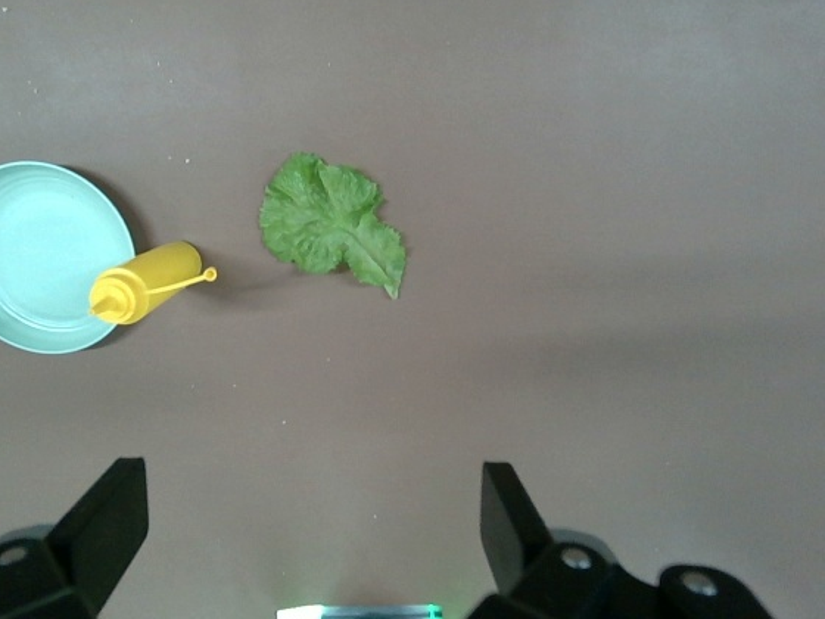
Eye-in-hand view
Q1. Suppose a light puff of air blows the yellow squeeze bottle at (128, 291) slightly toward the camera's right. Do the yellow squeeze bottle at (128, 291) and the green lettuce leaf end up further apart or closer together?
A: further apart
B: closer together
A1. B

Q2. If the yellow squeeze bottle at (128, 291)'s image x-coordinate (increasing rightward) were mistakenly reported using the green lettuce leaf's, would the value be too small or too large?
A: too small
B: too large
A2. B

Q3. To bring the mint-green plate at (34, 232) to the middle of the view, should the viewport pan right or left?
A: right
B: left
A3. B

Q4. If the hand sits mid-frame, which side of it, left or right, has more room to spare because of the mint-green plate at (34, 232)?
A: left
B: right
A4. B

